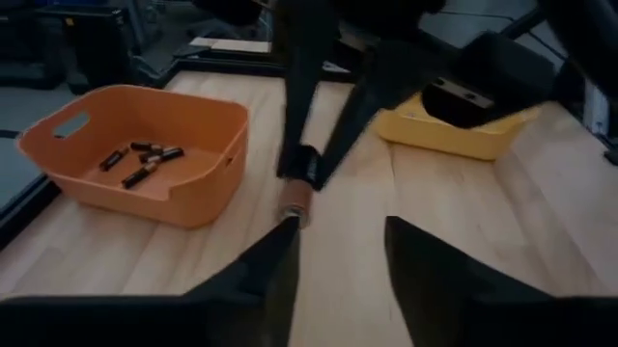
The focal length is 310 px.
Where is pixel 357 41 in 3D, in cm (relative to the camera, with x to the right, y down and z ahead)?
(2.4, -6.9, 16.0)

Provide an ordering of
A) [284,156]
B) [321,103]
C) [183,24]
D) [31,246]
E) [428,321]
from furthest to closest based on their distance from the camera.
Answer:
[183,24], [321,103], [31,246], [284,156], [428,321]

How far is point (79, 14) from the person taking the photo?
186.4cm

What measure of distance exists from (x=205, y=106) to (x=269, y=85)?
0.712 feet

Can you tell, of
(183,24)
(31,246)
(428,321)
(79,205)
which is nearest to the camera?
(428,321)

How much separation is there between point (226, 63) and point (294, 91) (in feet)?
1.707

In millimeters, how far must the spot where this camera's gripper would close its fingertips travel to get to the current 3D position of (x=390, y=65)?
79

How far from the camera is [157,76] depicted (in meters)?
0.532

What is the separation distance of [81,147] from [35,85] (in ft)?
8.453

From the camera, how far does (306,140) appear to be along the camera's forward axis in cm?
45.0

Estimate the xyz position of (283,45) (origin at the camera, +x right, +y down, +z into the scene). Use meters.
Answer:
(-0.014, -0.067, 0.159)

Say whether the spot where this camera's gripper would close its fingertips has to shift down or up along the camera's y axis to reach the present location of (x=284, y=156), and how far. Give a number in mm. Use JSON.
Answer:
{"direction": "up", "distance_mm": 28}

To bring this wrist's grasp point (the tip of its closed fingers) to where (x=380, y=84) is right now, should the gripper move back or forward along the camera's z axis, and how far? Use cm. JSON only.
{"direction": "forward", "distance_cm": 3.3}

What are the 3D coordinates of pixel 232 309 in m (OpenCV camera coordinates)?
(-0.011, 0.019, 0.044)

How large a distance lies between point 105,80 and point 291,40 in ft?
8.250

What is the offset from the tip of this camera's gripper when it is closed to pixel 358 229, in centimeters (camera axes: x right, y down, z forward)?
(4.0, 3.8, 22.3)

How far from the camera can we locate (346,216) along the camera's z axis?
0.346 m

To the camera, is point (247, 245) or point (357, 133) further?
point (247, 245)

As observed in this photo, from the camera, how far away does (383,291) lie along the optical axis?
0.281m

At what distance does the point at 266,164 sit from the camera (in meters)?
0.405

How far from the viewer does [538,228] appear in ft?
1.126

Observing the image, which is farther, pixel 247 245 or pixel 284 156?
pixel 247 245

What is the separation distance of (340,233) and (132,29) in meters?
2.495

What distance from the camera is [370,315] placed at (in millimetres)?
264

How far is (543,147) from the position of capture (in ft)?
1.513

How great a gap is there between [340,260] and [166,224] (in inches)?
7.25
